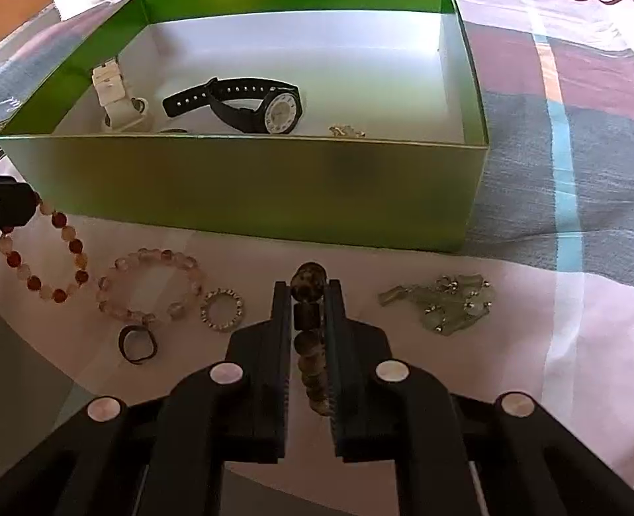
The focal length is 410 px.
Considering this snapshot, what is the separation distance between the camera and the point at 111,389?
0.174m

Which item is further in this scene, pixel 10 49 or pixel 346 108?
pixel 10 49

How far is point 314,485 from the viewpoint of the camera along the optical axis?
0.147 metres

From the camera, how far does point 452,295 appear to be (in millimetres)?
180

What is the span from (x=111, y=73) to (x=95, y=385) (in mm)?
197

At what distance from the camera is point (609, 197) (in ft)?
0.658

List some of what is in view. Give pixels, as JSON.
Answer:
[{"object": "red bead bracelet", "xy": [45, 253]}]

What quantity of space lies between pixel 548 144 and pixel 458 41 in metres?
0.092

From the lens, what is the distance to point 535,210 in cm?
20.4

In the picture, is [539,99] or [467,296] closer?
[467,296]

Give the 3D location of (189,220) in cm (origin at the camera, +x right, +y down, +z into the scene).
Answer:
(-6.9, -1.9, 21.3)

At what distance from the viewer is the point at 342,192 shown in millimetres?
172

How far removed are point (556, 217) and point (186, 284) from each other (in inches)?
8.01

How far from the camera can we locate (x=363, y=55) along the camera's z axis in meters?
0.302

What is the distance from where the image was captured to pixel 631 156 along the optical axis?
0.706 feet

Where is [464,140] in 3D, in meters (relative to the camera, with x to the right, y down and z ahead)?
(0.074, -0.057, 0.188)

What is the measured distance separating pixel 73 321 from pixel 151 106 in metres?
0.186

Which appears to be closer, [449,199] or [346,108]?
[449,199]
